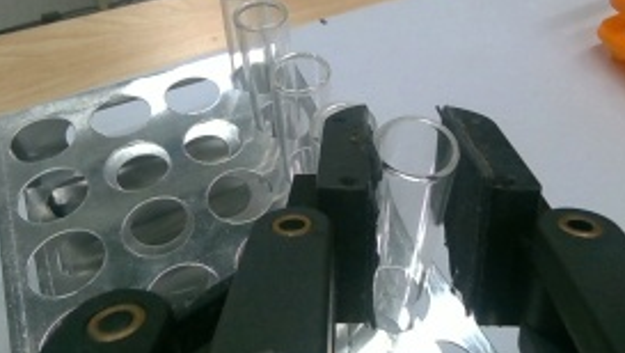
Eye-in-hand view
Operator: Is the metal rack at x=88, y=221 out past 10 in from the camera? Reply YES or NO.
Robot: NO.
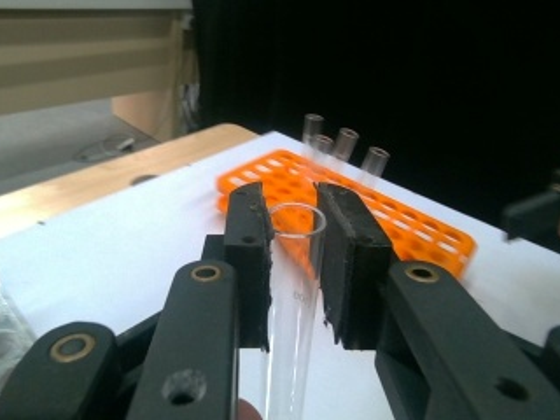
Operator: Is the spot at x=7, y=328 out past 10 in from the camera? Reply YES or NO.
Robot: NO.
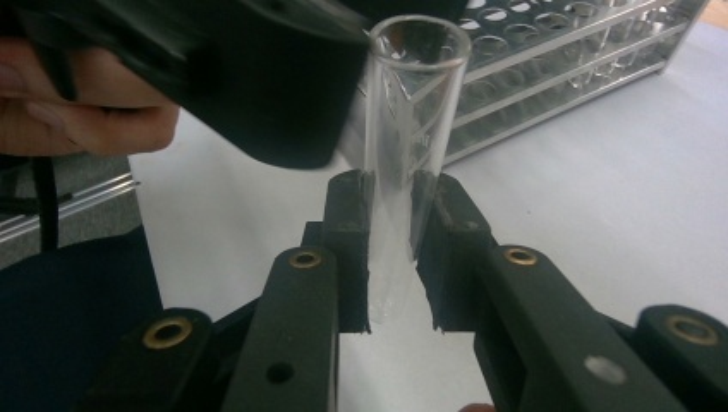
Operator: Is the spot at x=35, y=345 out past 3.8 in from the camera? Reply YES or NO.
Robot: YES.
